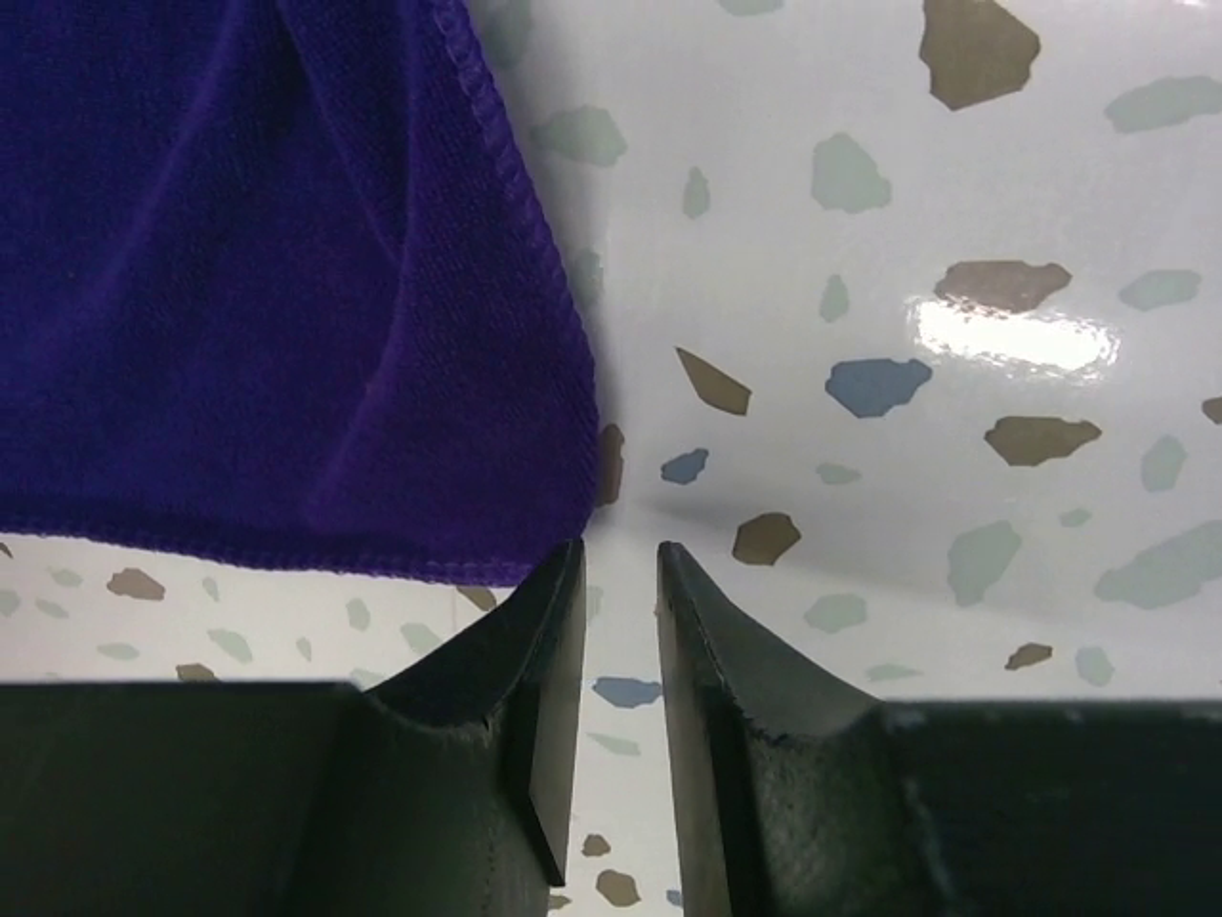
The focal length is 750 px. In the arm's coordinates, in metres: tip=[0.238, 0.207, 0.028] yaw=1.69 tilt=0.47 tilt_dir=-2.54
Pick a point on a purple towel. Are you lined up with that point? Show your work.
Purple towel: pixel (294, 344)
Spot straight below the gripper: (642, 508)
Gap right in the image ≈ -0.075 m
Gap up in the image ≈ 0.035 m
Image right, in the arm's axes = (cos(yaw), sin(yaw)) = (cos(1.69), sin(1.69)) = (-0.119, 0.993)
Image up, in the arm's axes = (-sin(yaw), cos(yaw)) = (-0.993, -0.119)
Move = gap right × image right + gap up × image up = -0.075 × (-0.119, 0.993) + 0.035 × (-0.993, -0.119) = (-0.026, -0.079) m
New position = tip + move = (0.238, 0.207) + (-0.026, -0.079) = (0.212, 0.128) m
Length of the move = √((-0.026)² + (-0.079)²) = 0.083 m
Lined up (within 0.02 m)? 0.083 ≥ 0.02, so no
